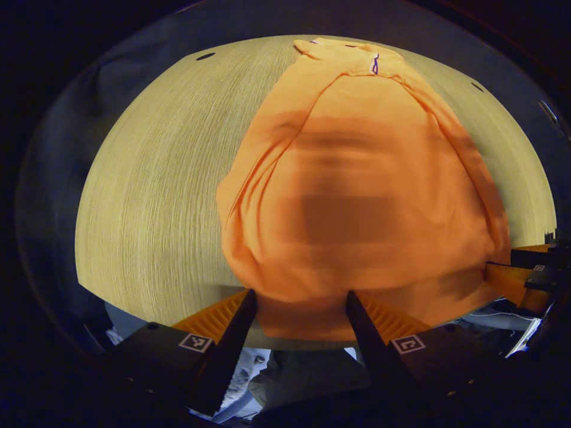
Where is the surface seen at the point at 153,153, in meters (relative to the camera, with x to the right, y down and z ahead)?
(-0.175, -0.090, 0.194)

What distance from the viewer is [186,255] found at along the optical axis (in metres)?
0.155

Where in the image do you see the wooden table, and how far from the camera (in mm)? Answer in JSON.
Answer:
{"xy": [159, 178], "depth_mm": 181}

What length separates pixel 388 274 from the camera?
0.134m

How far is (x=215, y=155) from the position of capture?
17.8cm

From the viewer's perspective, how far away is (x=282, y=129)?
17.6cm

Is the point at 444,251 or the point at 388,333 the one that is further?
the point at 444,251

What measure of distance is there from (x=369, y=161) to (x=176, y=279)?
0.222 m

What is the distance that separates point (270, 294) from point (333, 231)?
0.077 meters

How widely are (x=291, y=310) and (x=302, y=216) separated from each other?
0.088 metres

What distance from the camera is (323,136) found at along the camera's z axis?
17.0cm

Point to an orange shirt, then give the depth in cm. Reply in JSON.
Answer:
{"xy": [350, 196], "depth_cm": 15.3}

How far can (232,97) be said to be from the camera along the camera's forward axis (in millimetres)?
205

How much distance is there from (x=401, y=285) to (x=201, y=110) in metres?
0.323

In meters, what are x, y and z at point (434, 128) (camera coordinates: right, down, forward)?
(0.185, -0.128, 0.162)

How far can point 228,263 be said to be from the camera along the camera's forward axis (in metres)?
0.147

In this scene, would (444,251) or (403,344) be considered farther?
(444,251)

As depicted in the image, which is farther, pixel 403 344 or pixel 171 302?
pixel 171 302

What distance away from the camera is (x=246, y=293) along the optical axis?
134 millimetres
